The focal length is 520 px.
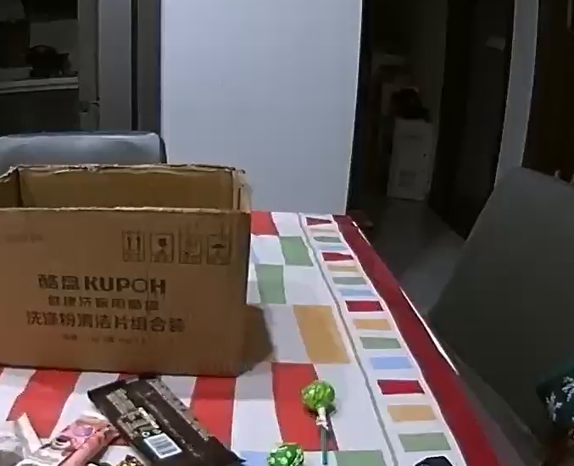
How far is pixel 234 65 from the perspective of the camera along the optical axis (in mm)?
1514

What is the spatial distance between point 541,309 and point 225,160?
1.09 m

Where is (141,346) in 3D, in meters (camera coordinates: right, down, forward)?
(-0.119, 0.094, 0.412)

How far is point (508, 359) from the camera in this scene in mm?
816

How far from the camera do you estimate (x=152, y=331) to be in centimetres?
40.7

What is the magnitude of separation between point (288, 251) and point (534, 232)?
43.5cm

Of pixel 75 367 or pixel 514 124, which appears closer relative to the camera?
pixel 75 367

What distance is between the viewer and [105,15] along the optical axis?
160.6cm

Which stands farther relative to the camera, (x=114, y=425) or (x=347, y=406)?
(x=347, y=406)

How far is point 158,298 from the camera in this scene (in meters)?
0.40

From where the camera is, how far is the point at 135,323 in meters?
0.40

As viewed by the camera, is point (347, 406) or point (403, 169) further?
point (403, 169)

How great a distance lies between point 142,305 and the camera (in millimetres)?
397

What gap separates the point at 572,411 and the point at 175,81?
1346 millimetres

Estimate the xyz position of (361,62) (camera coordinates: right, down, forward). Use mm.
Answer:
(243, -529, 1556)

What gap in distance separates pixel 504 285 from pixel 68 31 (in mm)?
3534

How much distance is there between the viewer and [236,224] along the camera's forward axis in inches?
15.09
